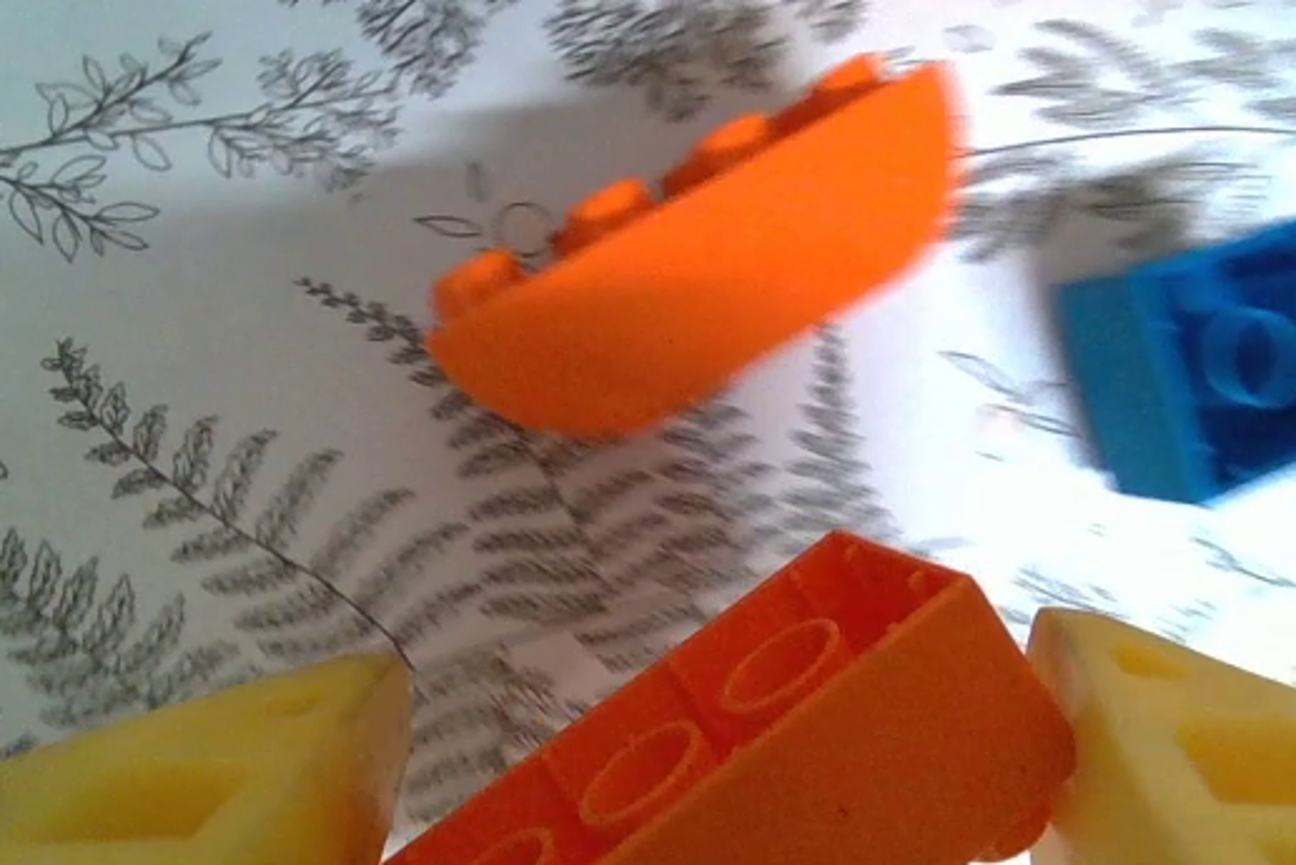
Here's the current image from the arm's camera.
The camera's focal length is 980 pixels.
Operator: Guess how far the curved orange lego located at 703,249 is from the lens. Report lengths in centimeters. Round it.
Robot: 10 centimeters
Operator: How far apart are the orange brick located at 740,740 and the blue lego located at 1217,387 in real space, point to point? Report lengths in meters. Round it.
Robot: 0.08 meters
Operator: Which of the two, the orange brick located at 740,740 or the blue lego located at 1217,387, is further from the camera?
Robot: the blue lego
